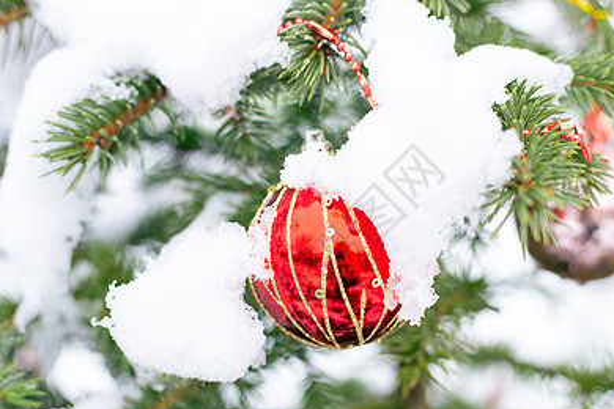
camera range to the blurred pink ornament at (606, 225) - 39.0 cm
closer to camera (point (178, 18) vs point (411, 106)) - point (411, 106)
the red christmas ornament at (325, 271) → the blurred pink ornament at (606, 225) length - 16.6 cm
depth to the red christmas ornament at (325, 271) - 28.9 cm
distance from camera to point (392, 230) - 27.4 cm
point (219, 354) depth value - 30.6 cm
